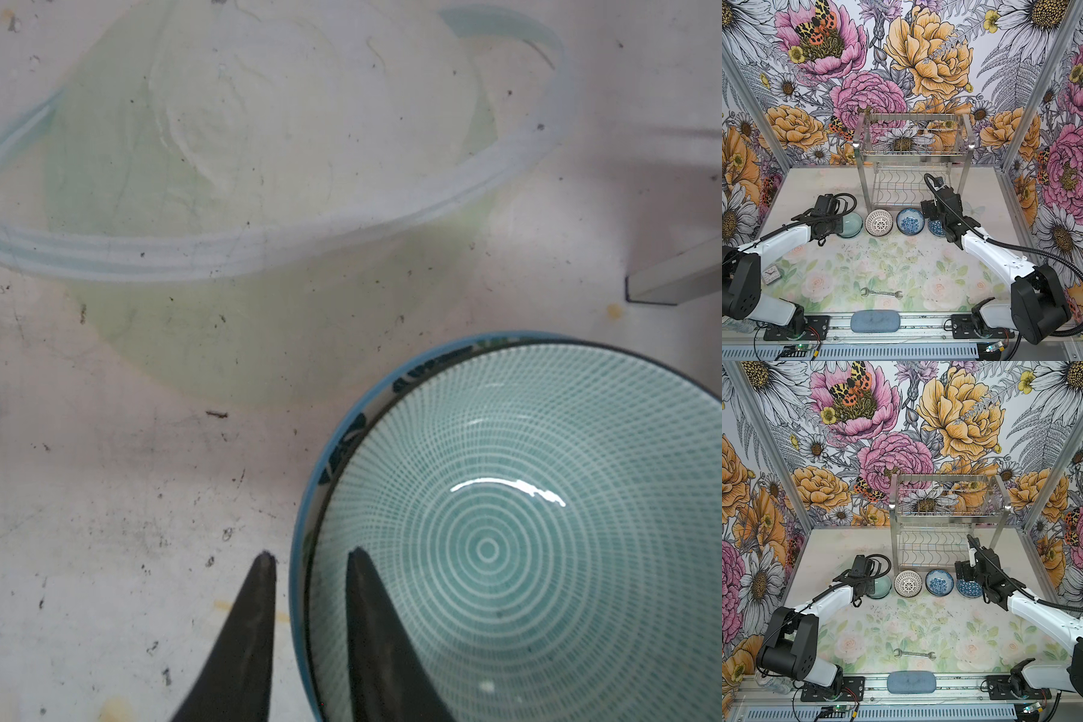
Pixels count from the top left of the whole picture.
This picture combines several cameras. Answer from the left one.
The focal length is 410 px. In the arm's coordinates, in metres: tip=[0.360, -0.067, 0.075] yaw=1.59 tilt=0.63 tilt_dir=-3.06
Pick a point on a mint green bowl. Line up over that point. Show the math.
Mint green bowl: at (562, 549)
Going straight down, the gripper lands at: (309, 582)
Error right in the picture ≈ 0.074 m
Error up in the picture ≈ -0.001 m
Picture right, in the arm's axes = (cos(yaw), sin(yaw)) = (cos(1.59), sin(1.59)) = (-0.019, 1.000)
Picture up, in the arm's axes = (-sin(yaw), cos(yaw)) = (-1.000, -0.019)
Move = error right × picture right + error up × picture up = 0.074 × (-0.019, 1.000) + (-0.001) × (-1.000, -0.019) = (0.000, 0.074) m
New position = tip + move = (0.360, -0.067) + (0.000, 0.074) = (0.360, 0.007) m
Length of the move = √(0.000² + 0.074²) = 0.074 m
Lined up before the move (within 0.02 m)? 0.074 ≥ 0.02, so no
